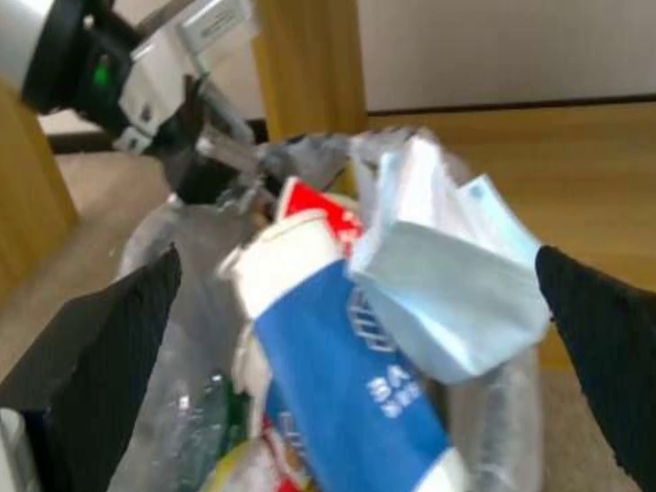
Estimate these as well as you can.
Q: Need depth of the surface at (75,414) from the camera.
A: It's about 2.9 inches away.
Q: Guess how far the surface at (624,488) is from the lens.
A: Depth: 17.1 inches.
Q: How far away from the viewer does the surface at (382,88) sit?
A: Depth: 38.3 inches.
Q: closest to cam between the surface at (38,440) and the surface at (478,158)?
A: That would be the surface at (38,440).
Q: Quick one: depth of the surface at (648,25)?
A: 31.9 inches or so.
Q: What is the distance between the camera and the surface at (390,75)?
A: I'd estimate 37.7 inches.
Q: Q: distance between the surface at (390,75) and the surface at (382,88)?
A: Roughly 1.1 inches.
